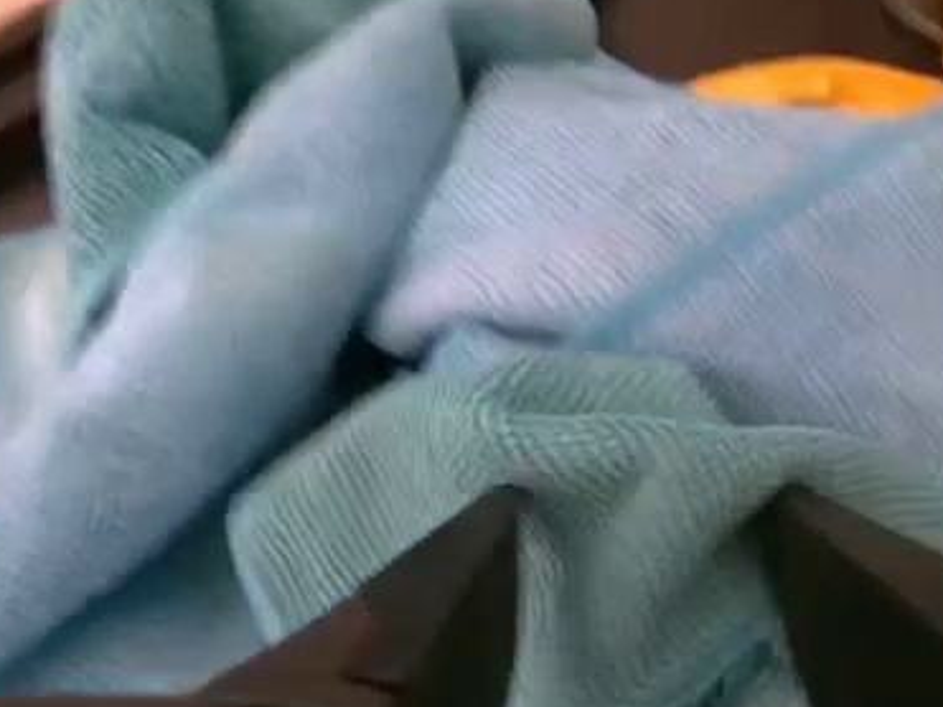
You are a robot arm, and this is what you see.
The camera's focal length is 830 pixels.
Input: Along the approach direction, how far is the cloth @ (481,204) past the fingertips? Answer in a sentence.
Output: The gripper's remaining advance to be level with the cloth @ (481,204) is 2.7 inches.
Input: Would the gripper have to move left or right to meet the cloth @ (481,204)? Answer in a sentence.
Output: Compared with the jaws, the cloth @ (481,204) is off to the left.
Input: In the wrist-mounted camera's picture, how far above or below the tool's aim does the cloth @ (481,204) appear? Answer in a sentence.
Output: The gripper's vertical error to the cloth @ (481,204), expressed in its own frame, is 1.3 inches up.
